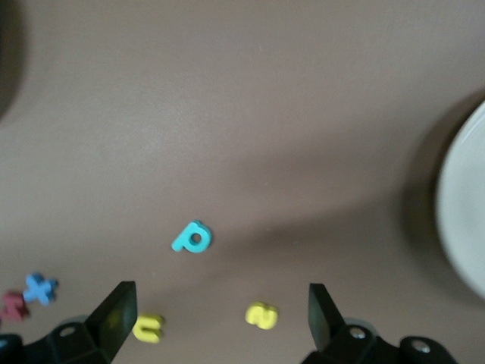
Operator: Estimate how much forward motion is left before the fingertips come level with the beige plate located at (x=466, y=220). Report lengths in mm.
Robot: Roughly 75 millimeters
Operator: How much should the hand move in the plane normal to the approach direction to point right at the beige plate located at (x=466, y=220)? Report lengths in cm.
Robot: Right by 19.4 centimeters, up by 2.1 centimeters
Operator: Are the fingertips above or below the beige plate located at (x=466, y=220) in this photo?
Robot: Below
